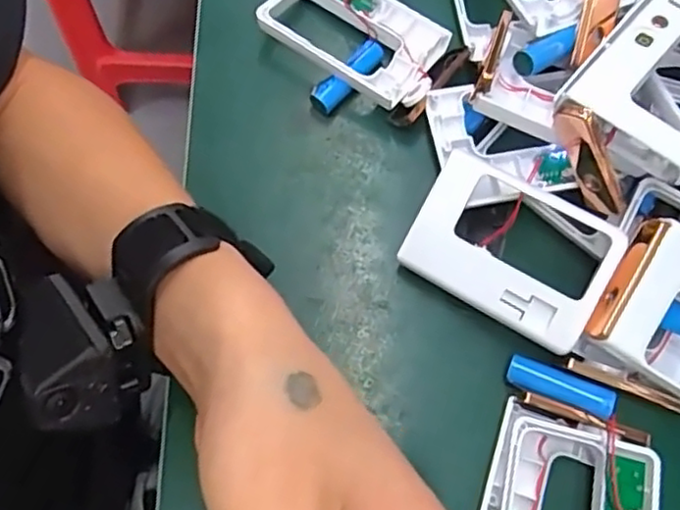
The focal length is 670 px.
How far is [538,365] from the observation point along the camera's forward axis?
1.046 ft

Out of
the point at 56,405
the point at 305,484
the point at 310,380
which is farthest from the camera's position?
the point at 56,405

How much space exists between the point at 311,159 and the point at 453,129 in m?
0.080

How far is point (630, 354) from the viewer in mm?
288

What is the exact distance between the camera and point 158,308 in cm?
25.4

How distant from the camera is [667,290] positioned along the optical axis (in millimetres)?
286

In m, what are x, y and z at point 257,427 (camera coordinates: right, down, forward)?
(-0.023, 0.049, 0.202)

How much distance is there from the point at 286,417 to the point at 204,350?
4.4 cm

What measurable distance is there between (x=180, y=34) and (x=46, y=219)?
113.5cm

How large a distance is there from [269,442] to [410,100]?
0.728ft

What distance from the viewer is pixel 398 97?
1.179 ft

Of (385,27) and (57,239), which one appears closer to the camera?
(57,239)

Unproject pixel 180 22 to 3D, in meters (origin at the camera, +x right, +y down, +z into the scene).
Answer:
(-0.317, -0.470, 1.329)

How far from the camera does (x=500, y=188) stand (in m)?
0.328

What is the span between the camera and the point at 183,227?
266 mm

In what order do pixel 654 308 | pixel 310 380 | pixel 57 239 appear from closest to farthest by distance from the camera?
1. pixel 310 380
2. pixel 654 308
3. pixel 57 239

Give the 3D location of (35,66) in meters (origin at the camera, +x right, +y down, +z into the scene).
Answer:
(-0.151, -0.095, 0.339)

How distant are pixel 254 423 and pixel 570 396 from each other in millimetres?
171

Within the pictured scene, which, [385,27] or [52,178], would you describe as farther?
[385,27]

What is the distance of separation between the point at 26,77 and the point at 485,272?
0.242 metres

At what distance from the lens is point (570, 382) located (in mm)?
312

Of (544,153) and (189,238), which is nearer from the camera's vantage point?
(189,238)

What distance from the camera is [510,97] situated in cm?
33.4
